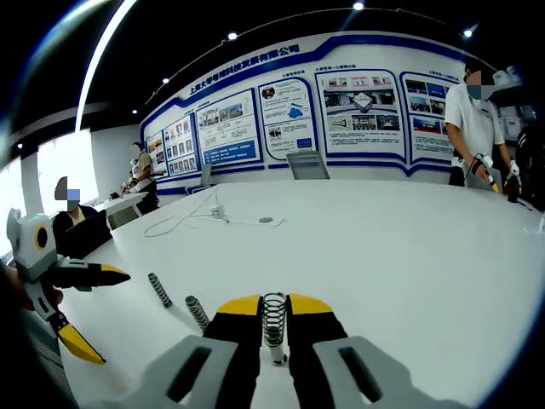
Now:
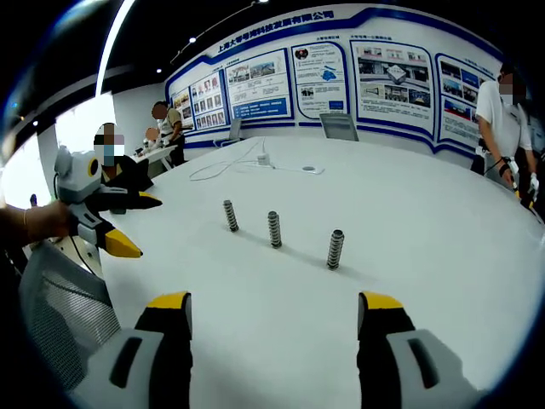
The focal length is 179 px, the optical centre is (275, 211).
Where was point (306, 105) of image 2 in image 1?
[274, 146]
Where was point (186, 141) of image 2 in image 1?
[159, 187]
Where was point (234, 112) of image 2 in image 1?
[205, 157]
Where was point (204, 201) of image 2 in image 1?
[149, 264]
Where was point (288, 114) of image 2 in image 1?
[257, 157]
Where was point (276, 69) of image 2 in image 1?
[244, 111]
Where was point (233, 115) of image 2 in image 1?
[204, 160]
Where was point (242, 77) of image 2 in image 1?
[211, 120]
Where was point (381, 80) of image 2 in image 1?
[347, 111]
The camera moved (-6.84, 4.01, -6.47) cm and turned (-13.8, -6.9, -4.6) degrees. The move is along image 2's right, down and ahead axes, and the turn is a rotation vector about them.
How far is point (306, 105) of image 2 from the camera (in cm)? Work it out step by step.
Match in image 1: (274, 146)
Lens distortion: too large to triangulate
Depth by eye ≈ 200.3 cm
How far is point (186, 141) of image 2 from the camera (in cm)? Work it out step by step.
Match in image 1: (159, 187)
Lens distortion: too large to triangulate
Depth by eye ≈ 379.2 cm
